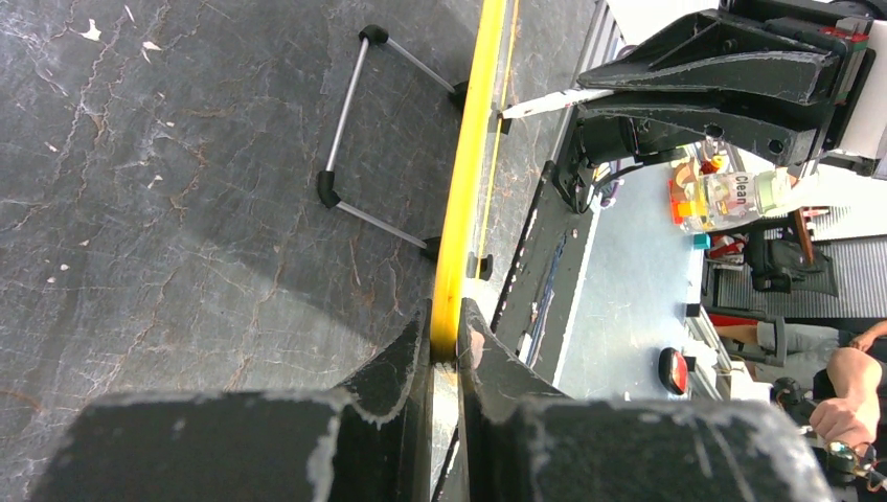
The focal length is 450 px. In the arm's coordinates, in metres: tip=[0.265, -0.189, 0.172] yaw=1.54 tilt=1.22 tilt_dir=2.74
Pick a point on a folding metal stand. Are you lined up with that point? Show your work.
Folding metal stand: at (373, 36)
Going straight down, the gripper lands at: (248, 321)
Offset right in the picture ≈ 0.078 m
Offset up in the picture ≈ 0.224 m
Picture right, in the arm's axes = (cos(yaw), sin(yaw)) = (cos(1.54), sin(1.54)) = (0.031, 1.000)
Picture up, in the arm's axes = (-sin(yaw), cos(yaw)) = (-1.000, 0.031)
Move = offset right * picture right + offset up * picture up = 0.078 * (0.031, 1.000) + 0.224 * (-1.000, 0.031) = (-0.222, 0.085) m
Target = tip + move = (0.265, -0.189) + (-0.222, 0.085) = (0.043, -0.104) m
Distance to move = sqrt((-0.222)^2 + 0.085^2) = 0.238 m
Lined up (within 0.02 m)? 0.238 >= 0.02, so no
